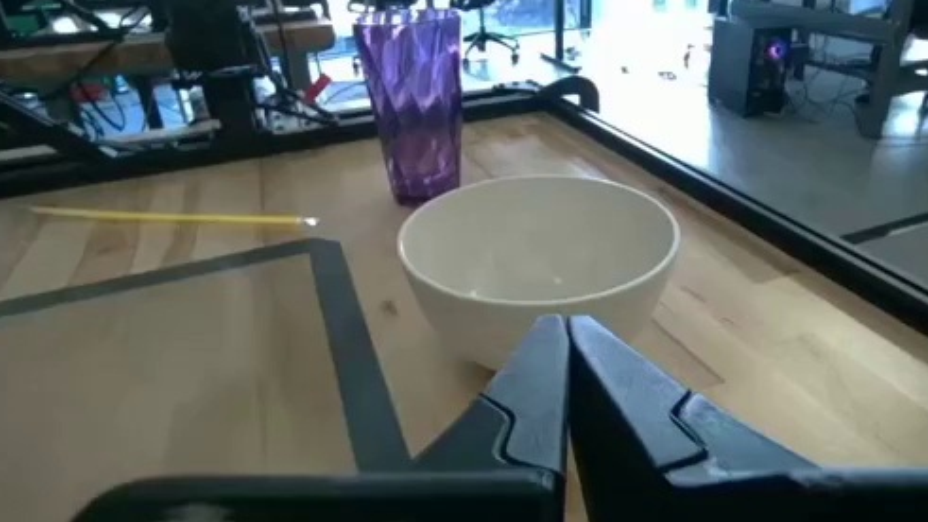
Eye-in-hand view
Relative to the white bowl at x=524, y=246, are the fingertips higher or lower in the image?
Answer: lower
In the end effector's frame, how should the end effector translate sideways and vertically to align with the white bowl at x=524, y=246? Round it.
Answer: 1 centimetre to the left / 8 centimetres down
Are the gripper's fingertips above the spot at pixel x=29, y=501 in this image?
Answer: yes
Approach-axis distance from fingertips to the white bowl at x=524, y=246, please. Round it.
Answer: 27 centimetres
